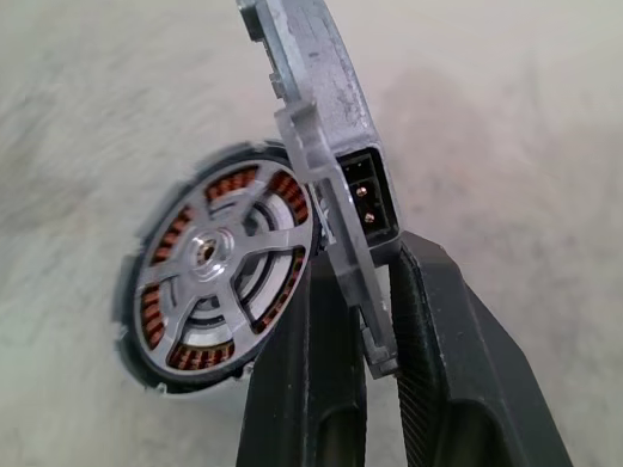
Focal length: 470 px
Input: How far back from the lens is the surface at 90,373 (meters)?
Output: Around 0.204 meters.
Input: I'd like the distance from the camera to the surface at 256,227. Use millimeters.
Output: Around 152 millimeters.
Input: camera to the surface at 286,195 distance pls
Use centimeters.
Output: Around 15.1 centimeters.
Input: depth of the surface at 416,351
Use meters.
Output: Around 0.069 meters.
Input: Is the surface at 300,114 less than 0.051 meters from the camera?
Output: No.
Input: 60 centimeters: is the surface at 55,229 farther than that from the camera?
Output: No.
